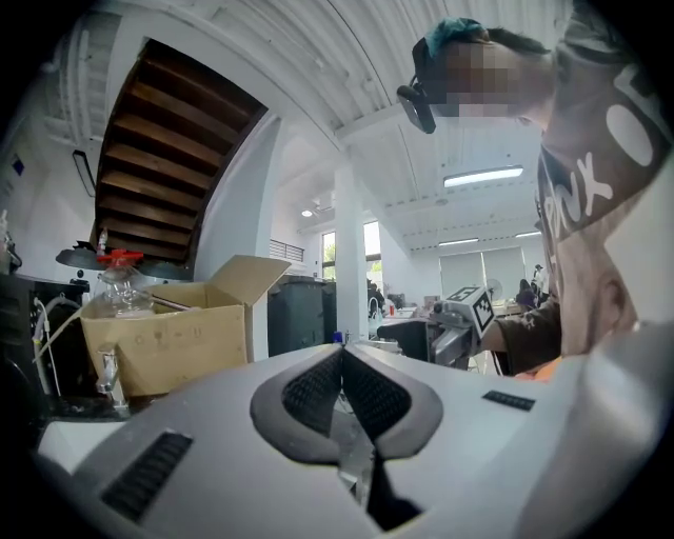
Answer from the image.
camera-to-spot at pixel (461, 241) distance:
13.2 feet.
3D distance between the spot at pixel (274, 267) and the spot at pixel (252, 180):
2.9 feet.
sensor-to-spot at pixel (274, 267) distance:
2.3 feet.
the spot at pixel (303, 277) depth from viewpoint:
3.9 feet.
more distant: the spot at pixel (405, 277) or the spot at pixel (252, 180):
The spot at pixel (405, 277).
